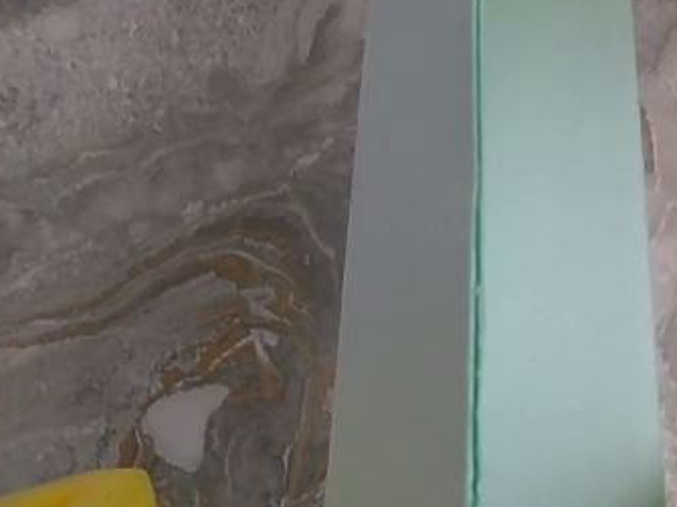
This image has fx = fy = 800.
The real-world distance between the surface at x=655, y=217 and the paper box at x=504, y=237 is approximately 128 millimetres.
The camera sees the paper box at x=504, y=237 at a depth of 105 millimetres.
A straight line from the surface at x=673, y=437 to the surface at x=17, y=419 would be 163 millimetres long.
